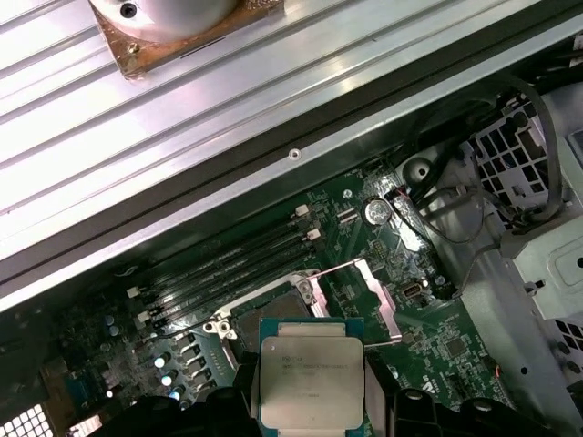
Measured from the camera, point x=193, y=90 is 32.2 centimeters away.
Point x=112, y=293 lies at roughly 28.9 centimeters from the camera.
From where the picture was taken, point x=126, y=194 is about 31.5 centimeters away.
